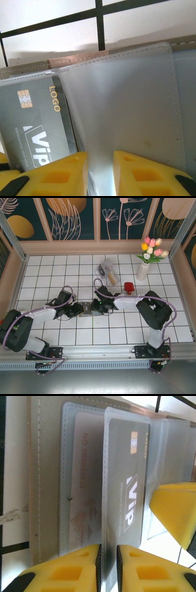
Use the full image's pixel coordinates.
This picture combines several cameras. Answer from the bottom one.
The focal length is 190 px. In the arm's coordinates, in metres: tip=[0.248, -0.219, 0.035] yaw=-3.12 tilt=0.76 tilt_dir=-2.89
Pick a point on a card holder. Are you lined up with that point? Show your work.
Card holder: at (47, 465)
Where the gripper would land if lowered straight down: (105, 549)
Error right in the image: about -0.019 m
Error up in the image: about 0.044 m
Image right, in the arm's axes = (cos(yaw), sin(yaw)) = (cos(-3.12), sin(-3.12)) = (-1.000, -0.022)
Image up, in the arm's axes = (-sin(yaw), cos(yaw)) = (0.022, -1.000)
Move = error right * image right + error up * image up = -0.019 * (-1.000, -0.022) + 0.044 * (0.022, -1.000) = (0.020, -0.044) m
New position = tip + move = (0.248, -0.219) + (0.020, -0.044) = (0.268, -0.263) m
Distance to move = sqrt(0.020^2 + (-0.044)^2) = 0.048 m
Lined up (within 0.02 m)? 0.048 >= 0.02, so no
